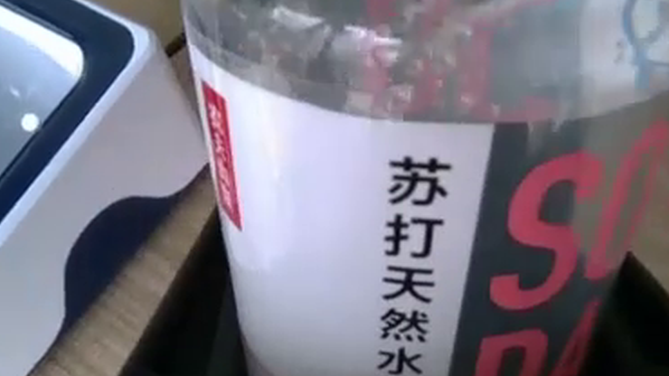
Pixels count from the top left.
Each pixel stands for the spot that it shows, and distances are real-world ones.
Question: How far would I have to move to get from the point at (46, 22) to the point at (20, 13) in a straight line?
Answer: roughly 1.2 centimetres

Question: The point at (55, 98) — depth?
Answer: roughly 20.0 centimetres

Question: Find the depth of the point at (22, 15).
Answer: roughly 21.7 centimetres

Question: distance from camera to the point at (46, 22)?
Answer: roughly 21.4 centimetres

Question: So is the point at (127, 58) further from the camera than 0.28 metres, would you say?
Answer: no

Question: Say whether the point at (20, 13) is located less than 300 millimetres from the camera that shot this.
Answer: yes

